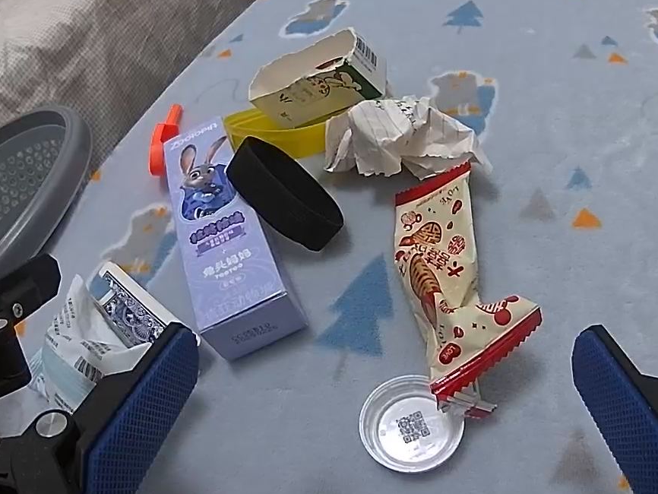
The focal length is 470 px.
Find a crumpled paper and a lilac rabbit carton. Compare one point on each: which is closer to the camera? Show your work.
Crumpled paper: pixel (400, 137), depth: about 23.5 cm
Lilac rabbit carton: pixel (226, 244), depth: about 21.0 cm
Comparison: 21.0 < 23.5
Closer to the camera: lilac rabbit carton
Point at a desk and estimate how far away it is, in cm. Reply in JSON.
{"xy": [651, 159], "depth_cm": 25.3}
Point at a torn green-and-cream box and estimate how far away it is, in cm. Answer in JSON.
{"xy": [311, 84], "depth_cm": 26.0}
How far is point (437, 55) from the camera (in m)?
0.357
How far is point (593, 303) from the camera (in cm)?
19.8
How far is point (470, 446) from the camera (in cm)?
16.4
